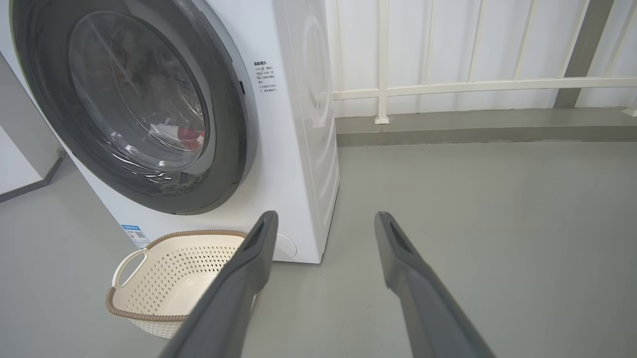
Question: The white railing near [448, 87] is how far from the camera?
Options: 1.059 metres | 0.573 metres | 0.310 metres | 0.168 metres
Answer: 1.059 metres

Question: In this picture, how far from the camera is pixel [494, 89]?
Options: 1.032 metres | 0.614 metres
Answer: 1.032 metres

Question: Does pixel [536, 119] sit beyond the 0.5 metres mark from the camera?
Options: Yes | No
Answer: Yes

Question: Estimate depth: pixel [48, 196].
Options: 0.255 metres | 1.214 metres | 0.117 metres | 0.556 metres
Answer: 1.214 metres

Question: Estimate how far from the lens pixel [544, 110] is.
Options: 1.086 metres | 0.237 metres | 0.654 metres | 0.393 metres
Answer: 1.086 metres

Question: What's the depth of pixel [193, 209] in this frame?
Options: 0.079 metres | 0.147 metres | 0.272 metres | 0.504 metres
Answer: 0.504 metres

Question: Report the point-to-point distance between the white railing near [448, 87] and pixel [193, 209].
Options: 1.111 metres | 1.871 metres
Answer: 1.111 metres

